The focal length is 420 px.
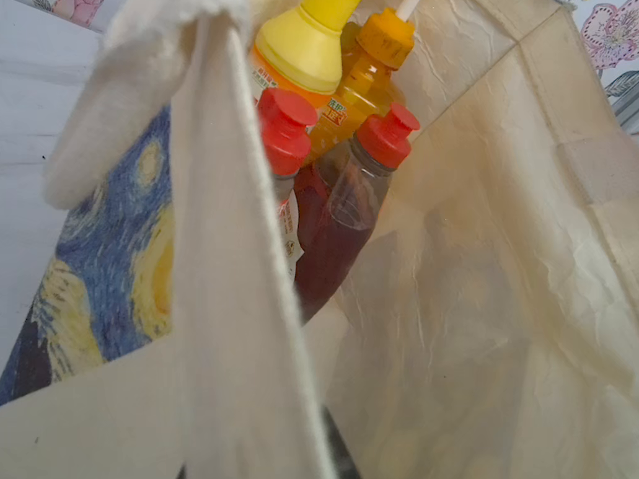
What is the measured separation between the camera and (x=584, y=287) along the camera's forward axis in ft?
0.678

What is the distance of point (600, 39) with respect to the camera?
2.413ft

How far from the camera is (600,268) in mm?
205

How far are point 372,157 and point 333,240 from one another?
0.160ft

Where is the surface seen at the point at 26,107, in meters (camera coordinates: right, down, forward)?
(-0.269, -0.113, 0.343)

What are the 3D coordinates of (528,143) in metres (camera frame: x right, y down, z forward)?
(0.114, -0.051, 0.243)

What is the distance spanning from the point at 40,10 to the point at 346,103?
417 millimetres

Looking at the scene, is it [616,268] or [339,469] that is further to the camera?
[616,268]

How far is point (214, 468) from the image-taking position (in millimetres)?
67

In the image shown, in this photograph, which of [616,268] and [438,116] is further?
[438,116]

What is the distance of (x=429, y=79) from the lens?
0.294m

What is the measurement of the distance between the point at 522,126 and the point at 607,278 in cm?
9.0

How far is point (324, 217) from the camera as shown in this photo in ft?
0.782

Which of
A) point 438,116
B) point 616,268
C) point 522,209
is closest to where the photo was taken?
point 616,268

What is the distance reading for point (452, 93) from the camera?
0.294 metres

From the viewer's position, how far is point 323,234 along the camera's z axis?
9.44 inches

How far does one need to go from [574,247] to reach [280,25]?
17.5cm

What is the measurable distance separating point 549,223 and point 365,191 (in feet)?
0.297

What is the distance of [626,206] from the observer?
0.671 ft

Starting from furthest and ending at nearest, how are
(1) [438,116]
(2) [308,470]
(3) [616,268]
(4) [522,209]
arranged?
(1) [438,116] > (4) [522,209] > (3) [616,268] > (2) [308,470]

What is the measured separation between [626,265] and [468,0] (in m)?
0.162

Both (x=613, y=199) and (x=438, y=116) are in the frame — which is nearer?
(x=613, y=199)

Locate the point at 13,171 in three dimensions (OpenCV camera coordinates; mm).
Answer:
(-244, -50, 301)
